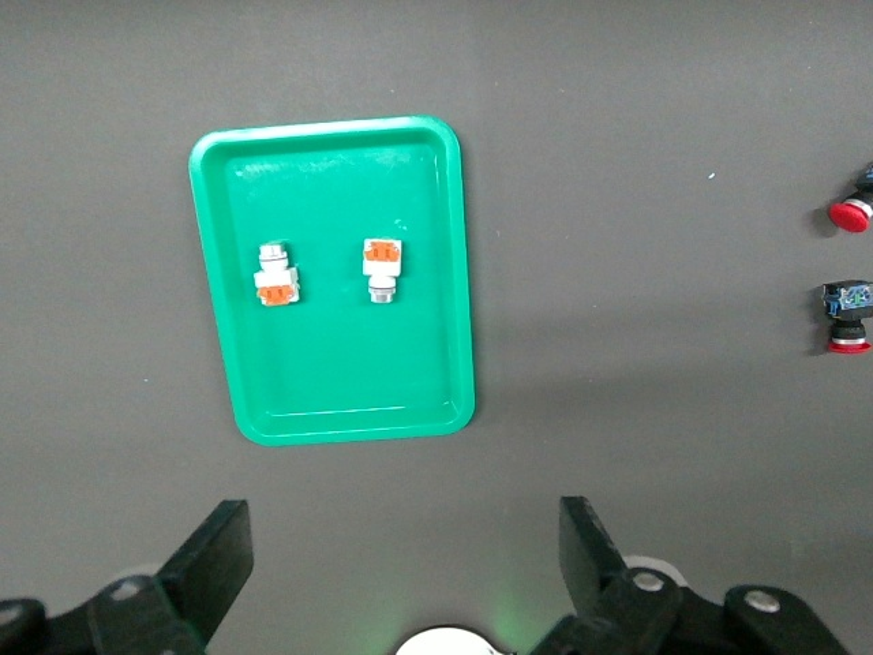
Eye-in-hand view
range to the green tray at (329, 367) from gripper tips ... 44.3 cm
